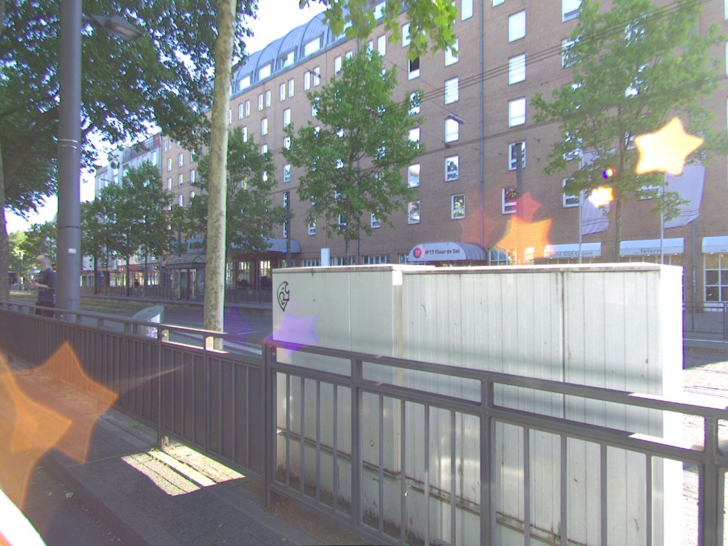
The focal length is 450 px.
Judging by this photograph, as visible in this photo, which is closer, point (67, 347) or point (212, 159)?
point (212, 159)

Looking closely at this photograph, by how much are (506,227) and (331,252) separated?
16460mm

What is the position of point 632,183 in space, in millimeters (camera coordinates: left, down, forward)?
(-6686, -2184, 11500)

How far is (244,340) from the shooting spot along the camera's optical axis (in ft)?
41.9

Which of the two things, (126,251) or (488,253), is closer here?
(488,253)

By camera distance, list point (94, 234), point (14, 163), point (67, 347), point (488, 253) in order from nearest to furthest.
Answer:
point (67, 347)
point (14, 163)
point (488, 253)
point (94, 234)

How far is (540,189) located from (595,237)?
4.42 meters

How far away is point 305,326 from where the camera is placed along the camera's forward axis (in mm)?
16845

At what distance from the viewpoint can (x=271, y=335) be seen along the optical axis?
45.7ft

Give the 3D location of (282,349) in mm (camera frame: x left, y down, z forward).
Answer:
(1981, 1803, 10957)

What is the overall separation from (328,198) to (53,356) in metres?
17.4

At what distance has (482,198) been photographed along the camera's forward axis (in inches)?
1226

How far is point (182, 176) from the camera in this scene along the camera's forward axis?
199 ft

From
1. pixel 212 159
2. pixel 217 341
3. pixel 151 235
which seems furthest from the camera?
pixel 151 235

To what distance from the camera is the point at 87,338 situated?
480 cm

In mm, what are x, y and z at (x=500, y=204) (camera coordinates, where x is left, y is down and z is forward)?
(-9015, -4373, 30348)

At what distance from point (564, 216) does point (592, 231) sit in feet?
19.2

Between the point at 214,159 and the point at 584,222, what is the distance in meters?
21.9

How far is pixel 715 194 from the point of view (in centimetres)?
2293

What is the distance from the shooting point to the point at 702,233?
2319 centimetres

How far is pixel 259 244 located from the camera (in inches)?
1126

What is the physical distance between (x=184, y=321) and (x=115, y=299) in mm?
22841

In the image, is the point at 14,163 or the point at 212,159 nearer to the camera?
the point at 212,159
